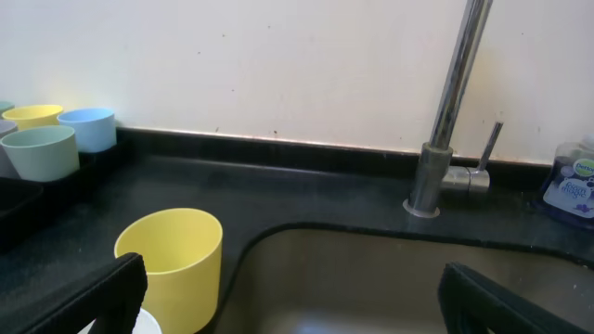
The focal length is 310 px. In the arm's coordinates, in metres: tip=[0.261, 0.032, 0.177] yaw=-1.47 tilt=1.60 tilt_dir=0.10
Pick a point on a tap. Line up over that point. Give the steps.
Tap: at (456, 110)
Where the gripper would land: below the image
Error right in the image ≈ 0.177 m
Error up in the image ≈ 0.265 m
Image right, in the arm's axes = (cos(yaw), sin(yaw)) = (cos(-1.47), sin(-1.47)) = (0.101, -0.995)
Image up, in the arm's axes = (-sin(yaw), cos(yaw)) = (0.995, 0.101)
Move = error right × image right + error up × image up = 0.177 × (0.101, -0.995) + 0.265 × (0.995, 0.101) = (0.282, -0.149) m
New position = tip + move = (0.261, 0.032) + (0.282, -0.149) = (0.543, -0.117) m
Length of the move = √(0.282² + (-0.149)²) = 0.319 m
Lined up already (within 0.02 m)? 0.319 ≥ 0.02, so no
